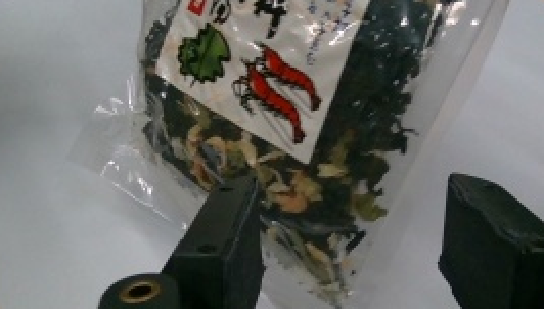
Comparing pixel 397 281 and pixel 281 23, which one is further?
pixel 397 281

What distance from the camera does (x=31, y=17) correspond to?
474 millimetres

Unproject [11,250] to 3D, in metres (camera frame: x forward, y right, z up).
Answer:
(0.273, -0.152, -0.057)

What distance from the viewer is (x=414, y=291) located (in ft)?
0.728

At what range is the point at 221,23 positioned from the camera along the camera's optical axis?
8.11 inches

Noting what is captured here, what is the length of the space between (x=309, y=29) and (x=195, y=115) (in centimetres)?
7.2

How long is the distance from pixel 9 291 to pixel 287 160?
17.8cm

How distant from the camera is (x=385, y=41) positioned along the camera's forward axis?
167 mm

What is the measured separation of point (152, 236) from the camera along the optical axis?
0.268 m

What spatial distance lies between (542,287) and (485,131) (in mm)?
259

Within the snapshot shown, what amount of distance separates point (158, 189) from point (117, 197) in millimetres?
31

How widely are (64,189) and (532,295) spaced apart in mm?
296

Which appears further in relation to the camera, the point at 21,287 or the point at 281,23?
the point at 21,287

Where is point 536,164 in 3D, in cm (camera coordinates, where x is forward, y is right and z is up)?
(27.3, 17.2, -0.6)

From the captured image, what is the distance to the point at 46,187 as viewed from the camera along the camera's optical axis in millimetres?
306

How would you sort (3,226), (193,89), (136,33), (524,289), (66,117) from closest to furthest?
1. (524,289)
2. (193,89)
3. (3,226)
4. (66,117)
5. (136,33)

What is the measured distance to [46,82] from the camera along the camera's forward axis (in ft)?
1.286

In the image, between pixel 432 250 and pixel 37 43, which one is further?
pixel 37 43

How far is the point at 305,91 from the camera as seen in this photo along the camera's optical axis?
0.185 meters

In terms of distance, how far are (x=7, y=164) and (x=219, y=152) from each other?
0.194 meters

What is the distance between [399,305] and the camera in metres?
0.218

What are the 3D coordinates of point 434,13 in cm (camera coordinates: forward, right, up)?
(16.1, 6.0, 5.2)

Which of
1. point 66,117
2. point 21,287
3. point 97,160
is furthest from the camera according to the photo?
point 66,117
